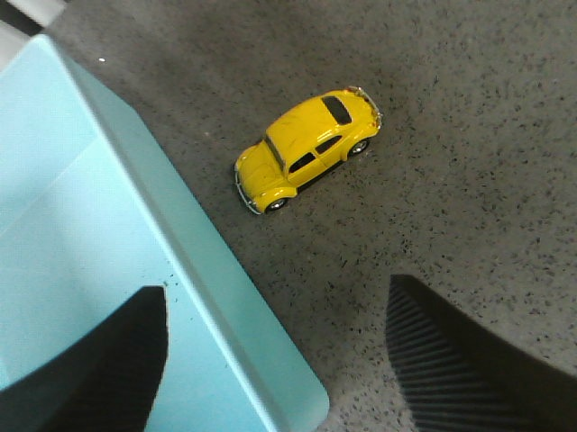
In the real world, how wide is the beetle at (x=306, y=148)?
Answer:
47 mm.
Need the beetle at (x=306, y=148)'s length.
Answer:
112 mm.
what depth is the beetle at (x=306, y=148) at
Answer:
280 mm.
